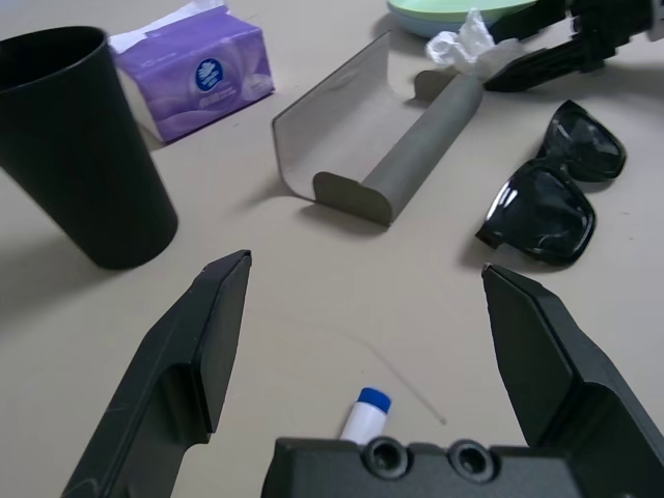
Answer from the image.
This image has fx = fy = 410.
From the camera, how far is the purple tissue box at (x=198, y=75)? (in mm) I'd say 336mm.
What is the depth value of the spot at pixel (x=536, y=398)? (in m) Approximately 0.091m.
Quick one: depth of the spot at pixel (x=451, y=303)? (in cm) That's 21.0cm.
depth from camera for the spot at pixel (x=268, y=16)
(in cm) Looks like 55.3cm.
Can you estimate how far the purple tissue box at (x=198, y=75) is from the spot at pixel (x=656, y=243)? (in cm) ~34.2cm
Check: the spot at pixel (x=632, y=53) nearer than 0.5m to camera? yes
